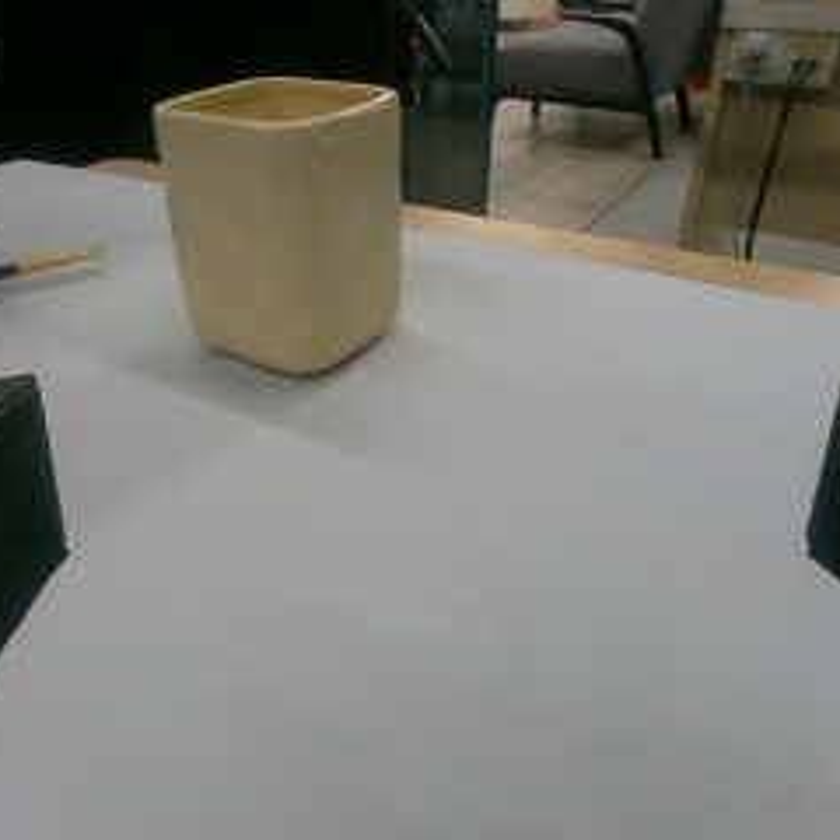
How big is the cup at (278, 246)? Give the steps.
True size ~ 13.7 cm
Edge pixels: (278, 78), (278, 369)
Size in pixels = 369 - 78 = 291 px
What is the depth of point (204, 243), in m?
0.319
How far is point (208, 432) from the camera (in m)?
0.311
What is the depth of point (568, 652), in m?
0.213
